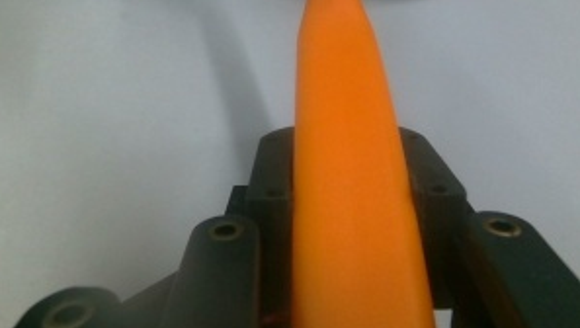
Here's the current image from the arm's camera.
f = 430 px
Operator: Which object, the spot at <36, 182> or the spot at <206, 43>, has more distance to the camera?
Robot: the spot at <206, 43>
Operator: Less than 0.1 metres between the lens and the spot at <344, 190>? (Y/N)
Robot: Y
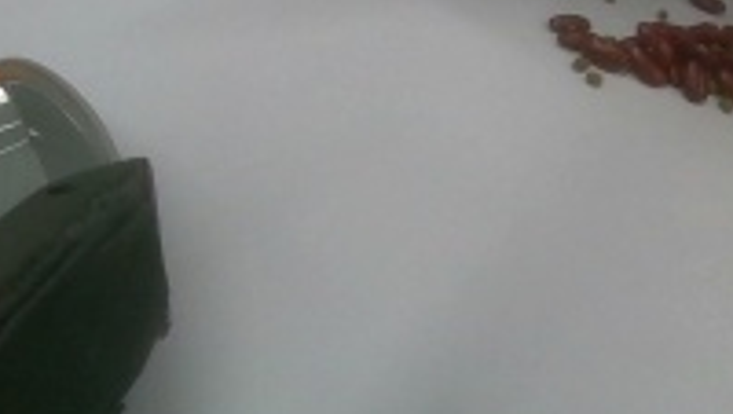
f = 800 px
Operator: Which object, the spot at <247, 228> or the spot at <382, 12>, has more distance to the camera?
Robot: the spot at <382, 12>
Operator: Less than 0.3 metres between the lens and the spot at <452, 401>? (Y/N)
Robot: Y
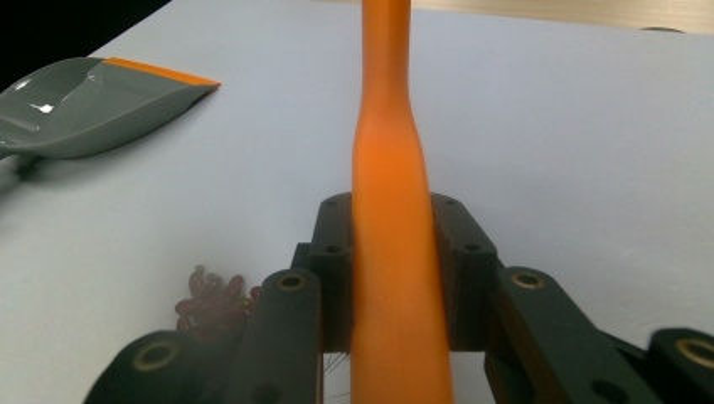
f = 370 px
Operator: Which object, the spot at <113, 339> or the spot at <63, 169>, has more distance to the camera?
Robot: the spot at <63, 169>
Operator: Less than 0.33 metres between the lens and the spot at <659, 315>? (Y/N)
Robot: Y
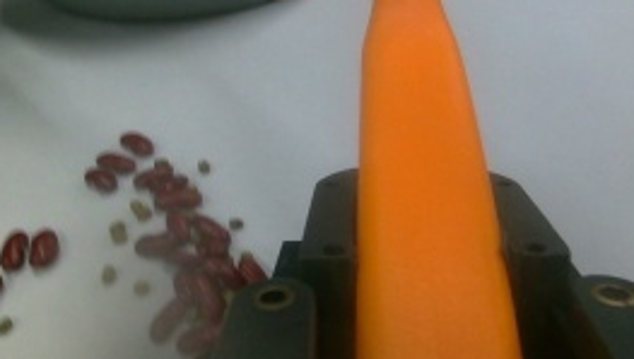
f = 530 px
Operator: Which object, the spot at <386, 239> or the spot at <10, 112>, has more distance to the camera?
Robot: the spot at <10, 112>
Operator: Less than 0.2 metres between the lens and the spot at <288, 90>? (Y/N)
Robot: N
